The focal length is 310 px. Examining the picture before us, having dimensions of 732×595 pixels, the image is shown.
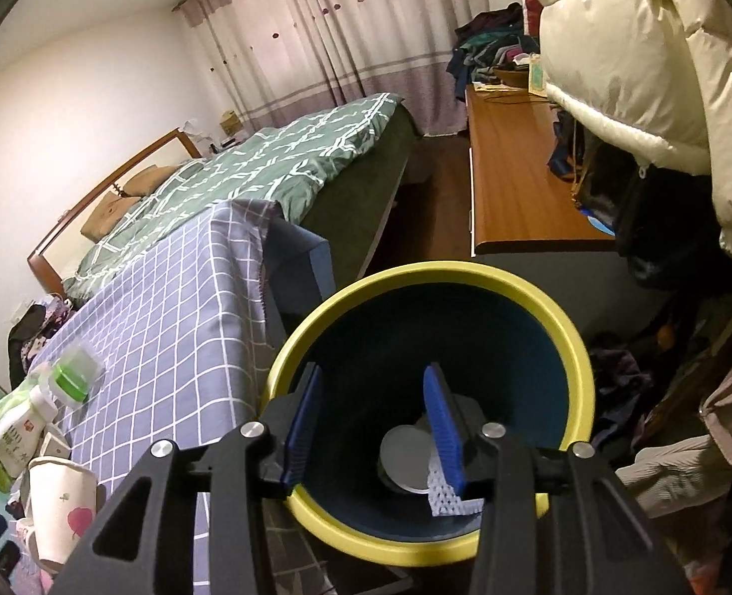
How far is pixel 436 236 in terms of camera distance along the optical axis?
1.552 m

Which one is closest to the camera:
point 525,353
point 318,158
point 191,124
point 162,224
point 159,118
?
point 525,353

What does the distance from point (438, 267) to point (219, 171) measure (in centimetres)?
183.8

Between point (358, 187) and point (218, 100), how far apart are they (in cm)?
289.4

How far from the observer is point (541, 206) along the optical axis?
48.5 cm

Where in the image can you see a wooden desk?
(515,168)

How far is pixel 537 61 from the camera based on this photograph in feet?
3.001

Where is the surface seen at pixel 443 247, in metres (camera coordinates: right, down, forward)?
(0.379, -0.244, 1.472)

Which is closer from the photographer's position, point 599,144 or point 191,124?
point 599,144

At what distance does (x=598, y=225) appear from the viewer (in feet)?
1.319

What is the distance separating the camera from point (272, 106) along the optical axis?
265.0 centimetres

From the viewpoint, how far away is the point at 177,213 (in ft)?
4.228

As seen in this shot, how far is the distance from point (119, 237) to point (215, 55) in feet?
7.647

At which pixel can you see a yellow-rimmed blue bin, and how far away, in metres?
(429, 274), 0.273 metres

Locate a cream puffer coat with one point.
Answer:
(650, 68)

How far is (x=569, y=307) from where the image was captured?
0.491m

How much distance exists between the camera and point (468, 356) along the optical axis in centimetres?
30.1

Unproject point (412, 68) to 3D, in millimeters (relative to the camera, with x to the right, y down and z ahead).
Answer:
(393, -1974, 2103)

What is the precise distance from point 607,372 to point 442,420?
2.080 ft

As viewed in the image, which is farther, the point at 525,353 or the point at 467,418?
the point at 525,353
